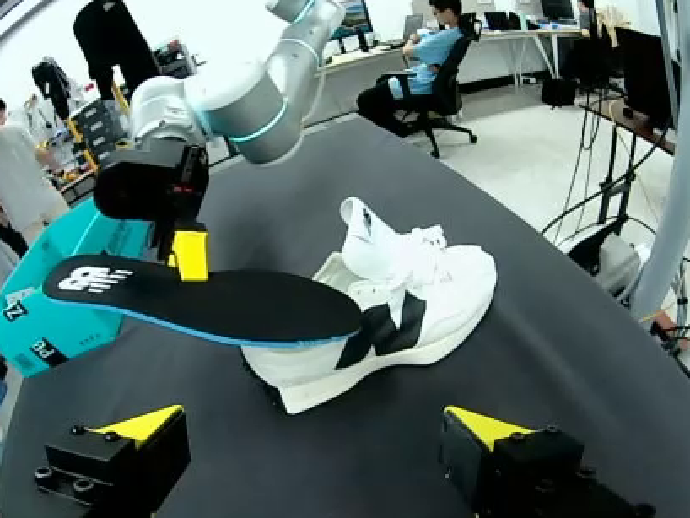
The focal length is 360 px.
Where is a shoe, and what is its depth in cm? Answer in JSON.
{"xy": [422, 294], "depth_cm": 34.2}
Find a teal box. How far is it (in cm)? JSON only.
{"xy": [39, 333], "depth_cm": 49.5}
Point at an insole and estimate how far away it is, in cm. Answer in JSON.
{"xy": [242, 307], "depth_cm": 24.9}
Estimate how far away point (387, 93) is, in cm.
225.7
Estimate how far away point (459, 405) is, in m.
0.31
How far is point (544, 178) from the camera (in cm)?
180.0
